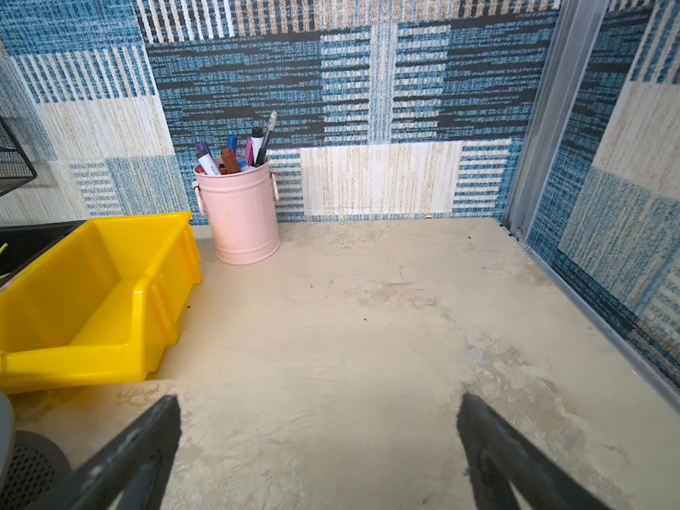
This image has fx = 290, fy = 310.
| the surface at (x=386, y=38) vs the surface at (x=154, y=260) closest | the surface at (x=154, y=260) |
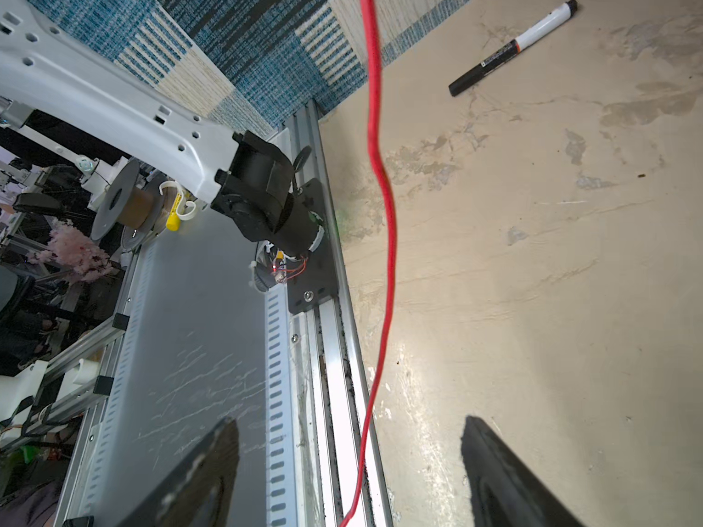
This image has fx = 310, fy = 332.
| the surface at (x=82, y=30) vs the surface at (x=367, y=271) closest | the surface at (x=367, y=271) |
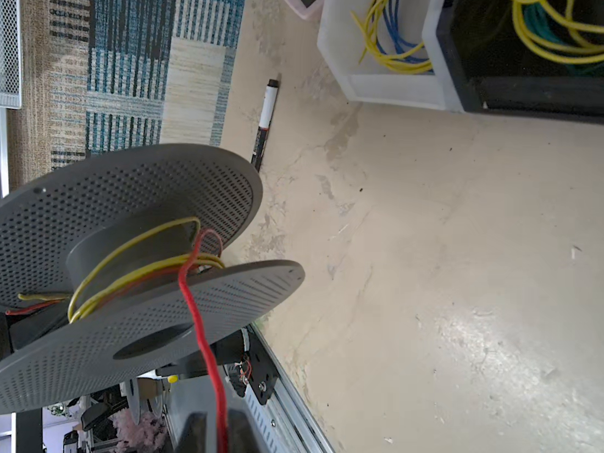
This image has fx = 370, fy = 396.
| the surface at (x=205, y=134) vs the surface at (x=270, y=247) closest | the surface at (x=270, y=247) |
